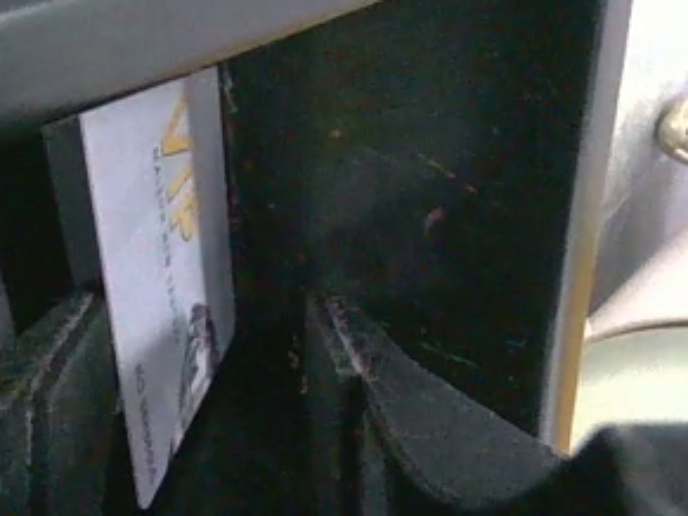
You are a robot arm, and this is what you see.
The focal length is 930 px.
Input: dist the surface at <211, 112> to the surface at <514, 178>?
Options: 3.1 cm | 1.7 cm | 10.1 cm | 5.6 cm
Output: 5.6 cm
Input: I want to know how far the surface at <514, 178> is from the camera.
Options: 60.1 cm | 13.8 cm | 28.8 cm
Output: 13.8 cm
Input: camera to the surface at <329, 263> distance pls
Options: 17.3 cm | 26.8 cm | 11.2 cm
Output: 17.3 cm
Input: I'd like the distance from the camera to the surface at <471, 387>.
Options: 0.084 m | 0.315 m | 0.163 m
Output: 0.163 m
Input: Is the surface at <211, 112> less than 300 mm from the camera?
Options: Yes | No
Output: Yes
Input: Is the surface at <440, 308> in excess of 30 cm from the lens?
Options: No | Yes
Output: No
